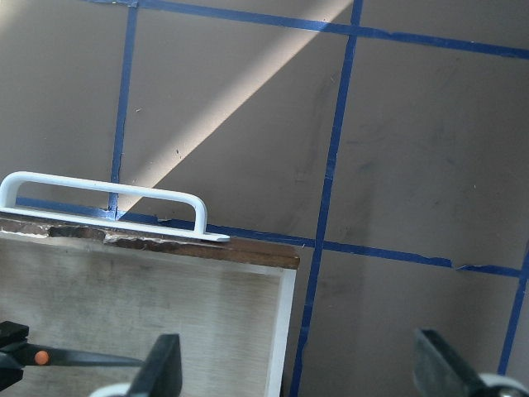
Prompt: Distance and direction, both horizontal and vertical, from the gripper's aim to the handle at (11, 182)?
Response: 21.2 cm left / 5.7 cm up

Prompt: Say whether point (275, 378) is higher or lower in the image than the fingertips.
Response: lower

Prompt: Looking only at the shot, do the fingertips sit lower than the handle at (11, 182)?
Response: yes

